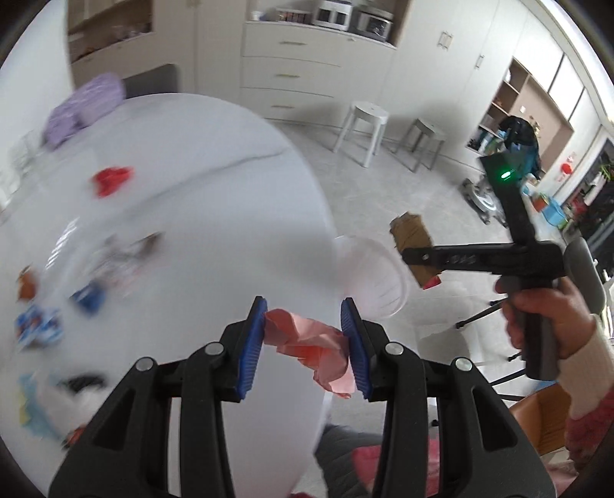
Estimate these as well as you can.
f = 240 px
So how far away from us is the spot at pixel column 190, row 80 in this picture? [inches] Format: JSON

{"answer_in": 58}

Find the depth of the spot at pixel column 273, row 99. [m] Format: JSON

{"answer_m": 1.72}

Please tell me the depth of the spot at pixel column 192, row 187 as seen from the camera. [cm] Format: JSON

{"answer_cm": 35}

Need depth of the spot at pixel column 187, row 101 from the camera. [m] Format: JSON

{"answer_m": 0.53}

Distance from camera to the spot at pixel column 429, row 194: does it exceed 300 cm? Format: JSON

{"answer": false}

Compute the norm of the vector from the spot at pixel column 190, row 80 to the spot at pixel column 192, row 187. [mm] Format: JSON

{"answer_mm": 1908}

